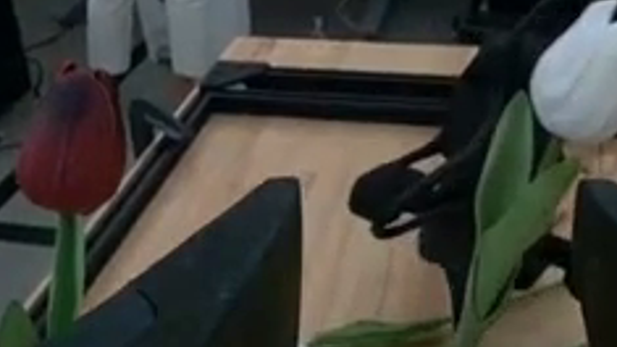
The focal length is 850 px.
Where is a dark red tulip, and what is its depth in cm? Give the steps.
Location: (72, 156)
Edge pixels: (53, 211), (101, 78)
Span in pixels = sqrt((101 - 53)^2 + (211 - 78)^2) = 141 px
Actual span ≈ 4.3 cm
Depth = focal length * actual span / span in pixels = 850 * 4.3 / 141 = 25.9 cm
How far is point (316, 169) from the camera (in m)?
0.78
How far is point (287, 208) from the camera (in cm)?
9.4
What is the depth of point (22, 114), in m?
2.57
